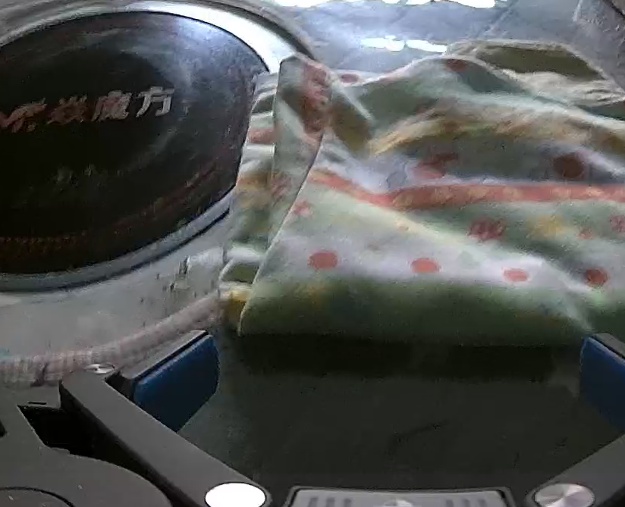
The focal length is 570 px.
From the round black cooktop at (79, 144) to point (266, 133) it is 10.1 centimeters.
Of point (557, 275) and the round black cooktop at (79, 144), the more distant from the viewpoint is the round black cooktop at (79, 144).
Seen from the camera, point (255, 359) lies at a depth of 20.1 centimeters.
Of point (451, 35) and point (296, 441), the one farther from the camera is point (451, 35).
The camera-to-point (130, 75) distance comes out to 31.3 centimeters.
